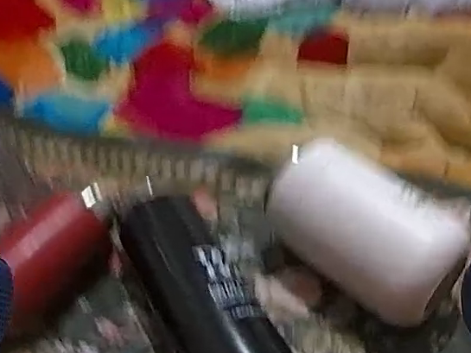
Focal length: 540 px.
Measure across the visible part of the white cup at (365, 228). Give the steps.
True size: about 8.7 cm
Edges: (338, 288), (392, 172)
Size in the image = sqrt((392 - 338)^2 + (288 - 172)^2) = 128 px
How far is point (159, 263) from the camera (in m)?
0.33
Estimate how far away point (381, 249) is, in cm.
31.6
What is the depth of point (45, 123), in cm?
66.6
